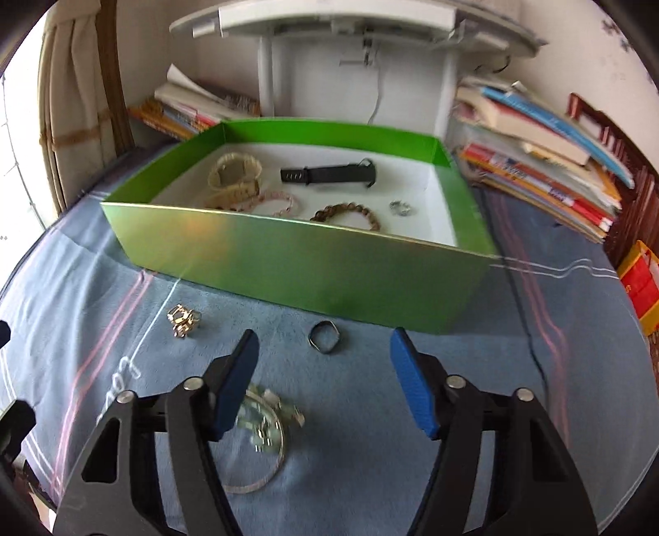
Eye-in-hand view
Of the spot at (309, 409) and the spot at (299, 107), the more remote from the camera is the spot at (299, 107).
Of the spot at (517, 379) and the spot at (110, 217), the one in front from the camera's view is the spot at (517, 379).
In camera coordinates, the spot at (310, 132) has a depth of 27.2 centimetres.
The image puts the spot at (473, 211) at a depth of 13.2 centimetres.
